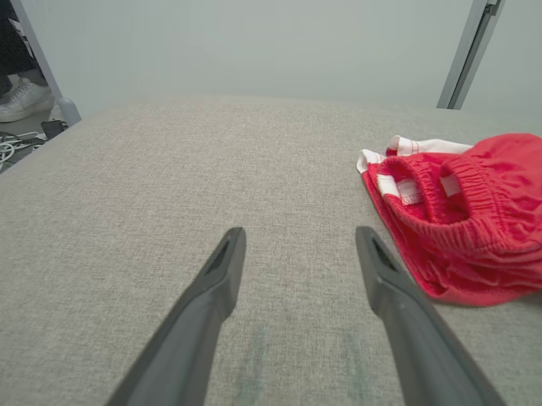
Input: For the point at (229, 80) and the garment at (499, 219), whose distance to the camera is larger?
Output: The point at (229, 80)
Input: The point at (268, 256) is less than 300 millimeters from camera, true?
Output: Yes
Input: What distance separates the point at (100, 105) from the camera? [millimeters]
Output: 793 millimeters
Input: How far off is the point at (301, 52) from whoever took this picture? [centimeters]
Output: 62.8 centimeters
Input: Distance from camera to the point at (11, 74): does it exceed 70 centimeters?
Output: Yes
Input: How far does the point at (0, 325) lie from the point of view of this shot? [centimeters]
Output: 16.2 centimeters
